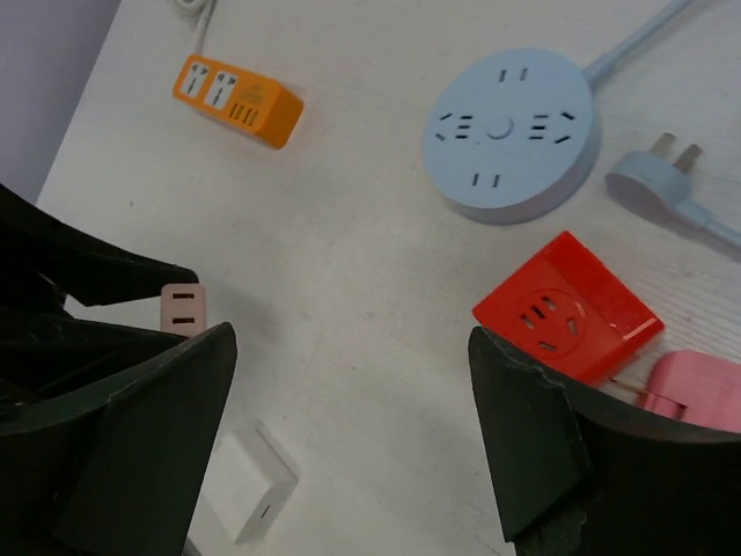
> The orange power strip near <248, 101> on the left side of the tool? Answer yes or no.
yes
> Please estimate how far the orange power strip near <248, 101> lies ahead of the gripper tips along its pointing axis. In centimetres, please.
28.9 centimetres
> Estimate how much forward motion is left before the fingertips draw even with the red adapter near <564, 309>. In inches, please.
1.4 inches
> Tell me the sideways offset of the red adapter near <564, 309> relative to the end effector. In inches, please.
3.6 inches right
